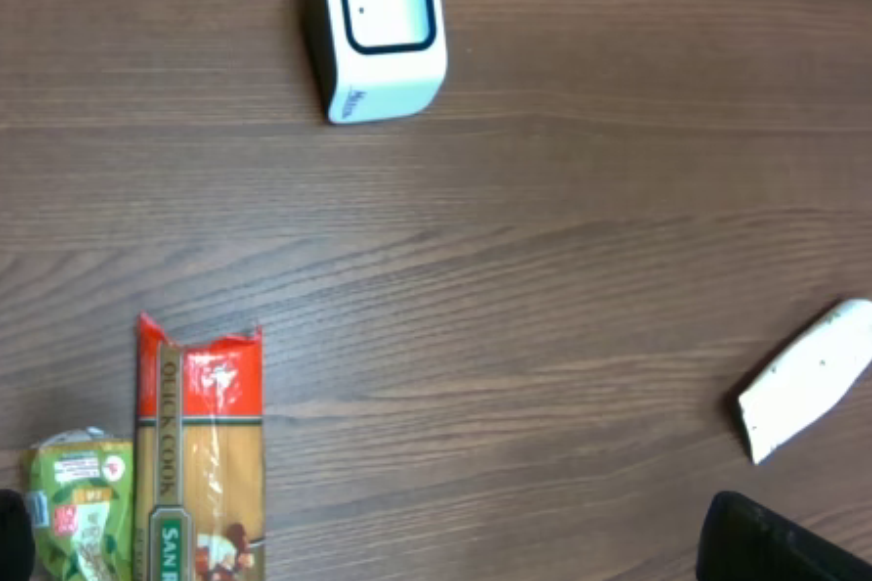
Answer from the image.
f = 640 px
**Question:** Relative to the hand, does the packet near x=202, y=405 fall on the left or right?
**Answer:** Left

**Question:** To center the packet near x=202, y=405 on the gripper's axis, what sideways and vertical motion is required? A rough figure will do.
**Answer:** Left by 93 millimetres, down by 154 millimetres

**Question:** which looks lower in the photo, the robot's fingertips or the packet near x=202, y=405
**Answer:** The robot's fingertips

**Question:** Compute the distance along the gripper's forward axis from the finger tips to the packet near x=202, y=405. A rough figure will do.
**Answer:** About 249 millimetres

